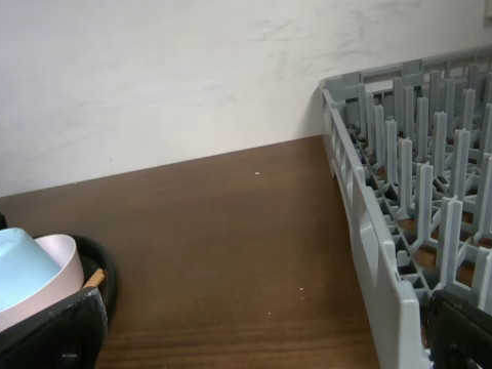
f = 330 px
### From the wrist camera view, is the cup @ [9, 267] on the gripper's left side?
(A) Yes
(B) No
A

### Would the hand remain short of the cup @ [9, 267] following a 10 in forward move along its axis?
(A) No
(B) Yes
A

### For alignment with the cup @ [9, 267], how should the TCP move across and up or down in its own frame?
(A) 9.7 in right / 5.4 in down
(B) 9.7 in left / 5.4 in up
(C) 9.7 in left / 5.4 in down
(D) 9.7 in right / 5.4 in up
C

